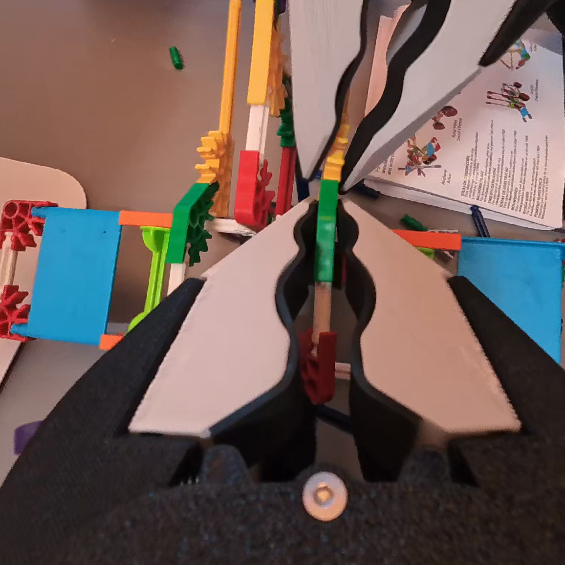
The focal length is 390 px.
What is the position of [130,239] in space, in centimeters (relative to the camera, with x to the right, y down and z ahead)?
(-8.7, -2.9, 24.5)

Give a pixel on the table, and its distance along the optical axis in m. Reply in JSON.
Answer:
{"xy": [32, 37], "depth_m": 0.293}

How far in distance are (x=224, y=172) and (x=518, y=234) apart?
21.1cm

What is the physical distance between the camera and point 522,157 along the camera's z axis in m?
0.25

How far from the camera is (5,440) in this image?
210 mm

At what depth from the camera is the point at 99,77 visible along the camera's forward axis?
0.28 meters

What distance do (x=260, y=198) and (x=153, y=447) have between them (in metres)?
0.09

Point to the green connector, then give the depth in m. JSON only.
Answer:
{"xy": [326, 246], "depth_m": 0.124}

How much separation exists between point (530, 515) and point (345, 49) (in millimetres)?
117

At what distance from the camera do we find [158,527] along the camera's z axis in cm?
5.4

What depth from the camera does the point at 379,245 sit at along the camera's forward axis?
0.339 ft

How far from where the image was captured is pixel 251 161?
0.12 meters

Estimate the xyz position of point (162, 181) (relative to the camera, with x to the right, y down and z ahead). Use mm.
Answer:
(-74, -68, 258)

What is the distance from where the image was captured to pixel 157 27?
0.30 meters

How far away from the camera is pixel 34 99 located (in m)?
0.28
